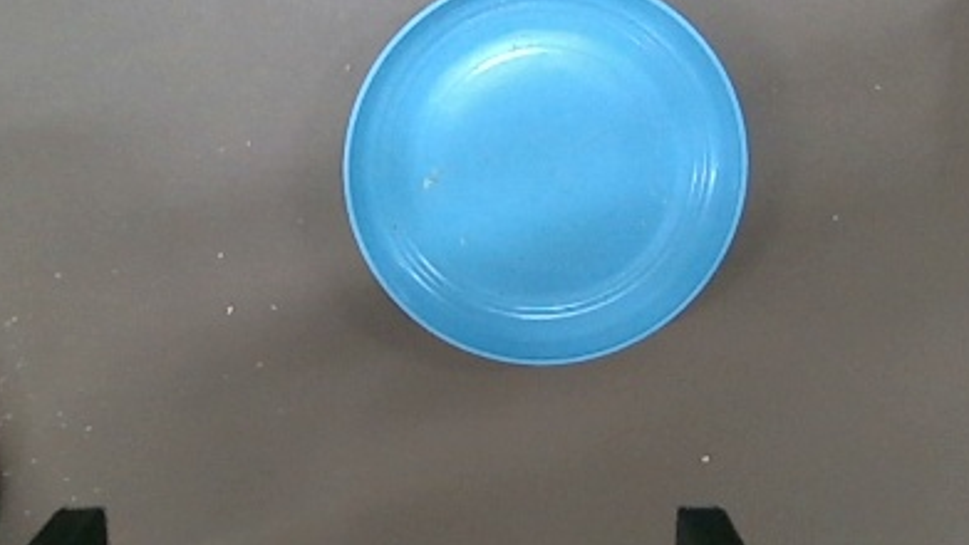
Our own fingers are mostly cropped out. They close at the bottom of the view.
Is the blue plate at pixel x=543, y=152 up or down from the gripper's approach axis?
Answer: up
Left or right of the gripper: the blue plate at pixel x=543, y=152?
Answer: right
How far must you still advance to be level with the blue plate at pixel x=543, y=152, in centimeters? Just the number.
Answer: 32.5
